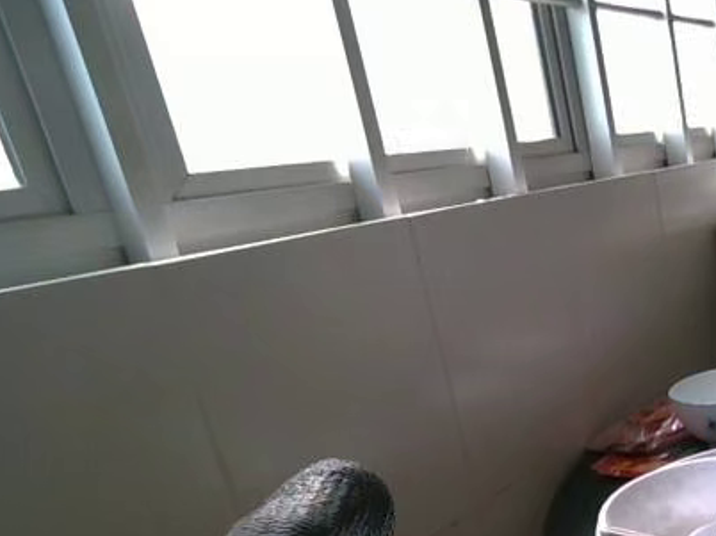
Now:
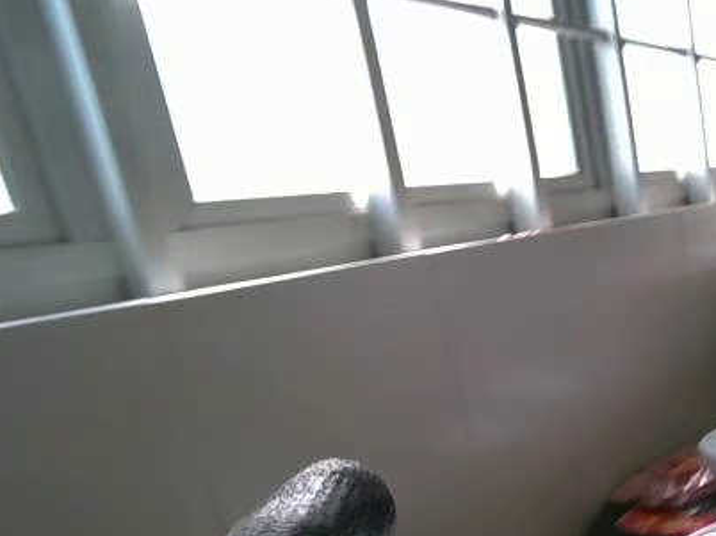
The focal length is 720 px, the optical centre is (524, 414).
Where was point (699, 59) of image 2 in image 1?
[674, 21]
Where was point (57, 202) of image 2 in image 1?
[61, 176]
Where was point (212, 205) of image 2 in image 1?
[205, 176]
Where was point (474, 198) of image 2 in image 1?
[453, 164]
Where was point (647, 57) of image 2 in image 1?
[621, 21]
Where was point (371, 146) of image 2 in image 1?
[350, 117]
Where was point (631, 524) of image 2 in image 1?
[606, 468]
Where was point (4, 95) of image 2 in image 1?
[7, 78]
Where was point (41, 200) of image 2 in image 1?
[45, 175]
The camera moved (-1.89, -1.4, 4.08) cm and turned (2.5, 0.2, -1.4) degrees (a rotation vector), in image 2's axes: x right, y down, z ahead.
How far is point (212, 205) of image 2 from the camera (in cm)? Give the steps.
Same point in image 1: (205, 176)
Lens distortion: small
With the camera's turn undone = (205, 176) rotated by (-2.5, -0.2, 1.4) degrees = (212, 202)
Shift in y = 202 - 205 = -3 px, too small to triangulate
Estimated depth ≈ 44.8 cm
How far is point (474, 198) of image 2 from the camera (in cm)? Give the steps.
Same point in image 1: (453, 164)
Lens distortion: small
With the camera's turn undone = (453, 164) rotated by (-2.5, -0.2, 1.4) degrees = (457, 197)
Shift in x = 457 - 474 = -17 px
Pixels from centre = 457 - 524 = -67 px
Depth = (focal length * move right - pixels from centre * move ahead) / shift = (720 * (-1.89) - (-67) * 4.08) / (-17) = (-1360.8 - (-273.36)) / (-17) = -1087.44 / (-17) = 64.0 cm
